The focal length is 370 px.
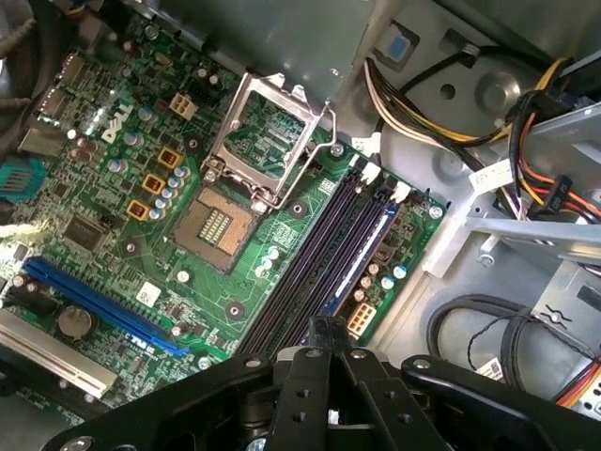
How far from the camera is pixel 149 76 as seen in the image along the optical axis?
0.221m

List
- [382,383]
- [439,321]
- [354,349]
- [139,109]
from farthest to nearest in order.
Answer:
[439,321], [139,109], [354,349], [382,383]

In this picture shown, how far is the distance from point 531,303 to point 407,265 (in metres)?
0.092

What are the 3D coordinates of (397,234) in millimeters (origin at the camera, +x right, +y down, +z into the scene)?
(60, 3, 230)

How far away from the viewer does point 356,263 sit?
8.31 inches

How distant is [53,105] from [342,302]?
0.671 ft

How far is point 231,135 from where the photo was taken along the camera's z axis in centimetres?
22.4

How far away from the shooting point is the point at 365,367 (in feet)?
0.363

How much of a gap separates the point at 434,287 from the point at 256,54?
0.592 ft

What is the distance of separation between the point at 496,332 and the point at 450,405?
0.580ft

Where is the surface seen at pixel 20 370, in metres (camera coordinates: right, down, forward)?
(-0.171, 0.085, 0.223)

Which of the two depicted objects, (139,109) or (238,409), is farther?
(139,109)

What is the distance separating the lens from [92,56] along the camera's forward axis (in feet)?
0.717

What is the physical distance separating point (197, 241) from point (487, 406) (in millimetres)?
178

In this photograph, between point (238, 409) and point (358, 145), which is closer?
point (238, 409)

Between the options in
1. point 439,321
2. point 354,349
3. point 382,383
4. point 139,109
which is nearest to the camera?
point 382,383

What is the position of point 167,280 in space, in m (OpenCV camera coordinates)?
(-0.083, 0.031, 0.230)

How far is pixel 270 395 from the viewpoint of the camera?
0.108 m

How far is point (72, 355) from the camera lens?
8.84 inches

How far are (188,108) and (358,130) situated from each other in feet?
0.341

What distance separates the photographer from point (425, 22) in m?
0.232

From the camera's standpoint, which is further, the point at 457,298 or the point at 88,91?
the point at 457,298

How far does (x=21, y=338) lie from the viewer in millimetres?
215
